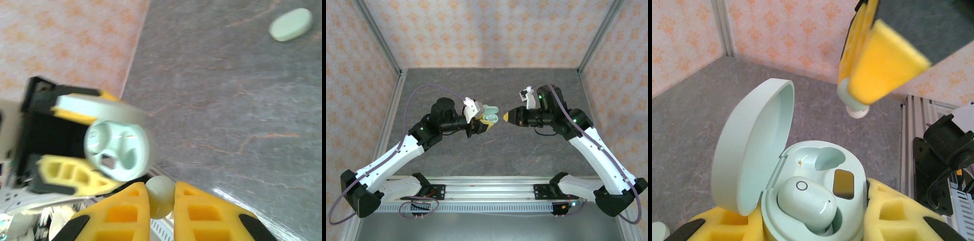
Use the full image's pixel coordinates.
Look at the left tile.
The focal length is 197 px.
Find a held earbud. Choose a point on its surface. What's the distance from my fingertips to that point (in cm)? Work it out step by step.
Where the fingertips would meet: at (163, 192), depth ≈ 9.3 cm
Held earbud: at (160, 193), depth ≈ 8.2 cm
Forward = object depth - fingertip depth = 8.2 - 9.3 = -1.1 cm
Right of the fingertips ≈ -0.2 cm
Down from the fingertips ≈ -0.4 cm
Distance = √(forward² + right² + down²) = √((-1.1)² + (-0.2)² + (-0.4)²) = 1.2 cm
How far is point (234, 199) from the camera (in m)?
0.378
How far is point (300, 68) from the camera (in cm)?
33.3
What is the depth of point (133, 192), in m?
0.080
